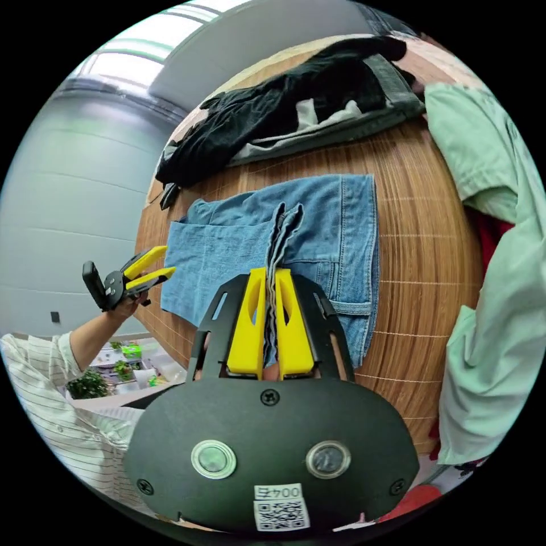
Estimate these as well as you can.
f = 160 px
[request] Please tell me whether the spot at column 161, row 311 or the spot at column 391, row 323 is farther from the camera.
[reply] The spot at column 161, row 311.
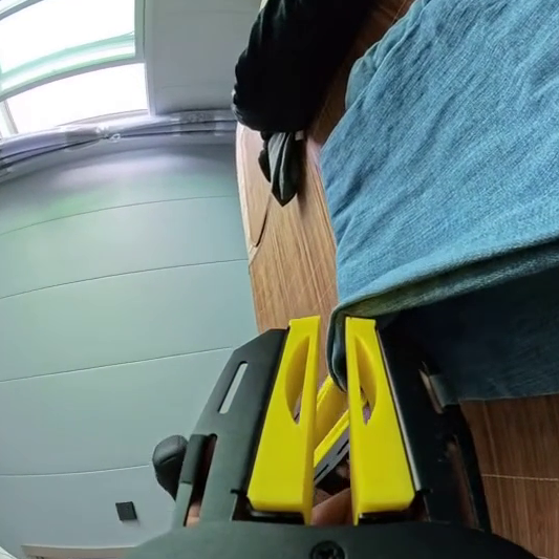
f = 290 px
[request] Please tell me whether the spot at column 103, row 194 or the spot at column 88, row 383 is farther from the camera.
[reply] The spot at column 103, row 194.
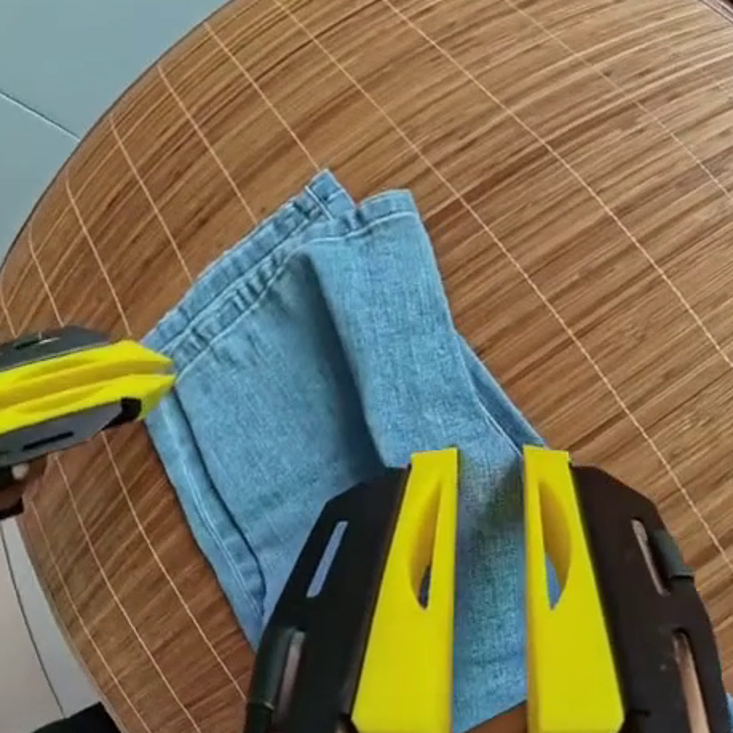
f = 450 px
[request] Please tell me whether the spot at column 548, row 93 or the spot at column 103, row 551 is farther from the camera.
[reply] The spot at column 103, row 551.
